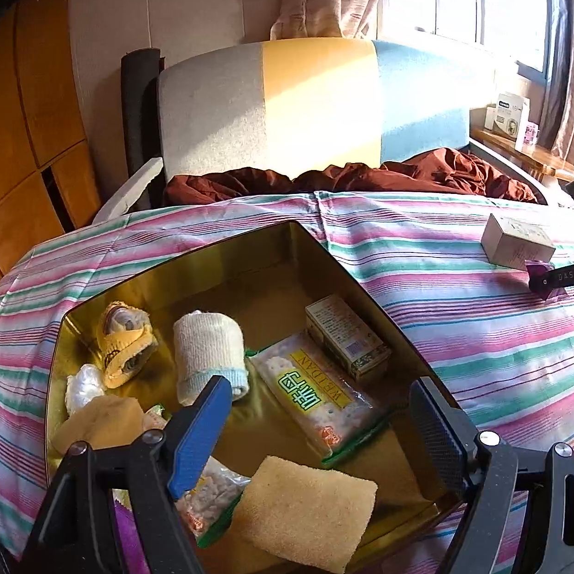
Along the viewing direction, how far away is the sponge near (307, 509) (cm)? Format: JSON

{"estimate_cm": 11.2}

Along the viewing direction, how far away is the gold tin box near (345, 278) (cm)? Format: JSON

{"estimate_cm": 22.2}

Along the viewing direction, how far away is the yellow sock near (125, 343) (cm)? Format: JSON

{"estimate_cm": 20.0}

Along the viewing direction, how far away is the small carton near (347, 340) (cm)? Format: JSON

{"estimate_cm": 20.0}

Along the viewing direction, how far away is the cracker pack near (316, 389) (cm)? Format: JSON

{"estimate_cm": 18.3}

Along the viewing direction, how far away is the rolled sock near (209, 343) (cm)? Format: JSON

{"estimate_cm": 19.0}

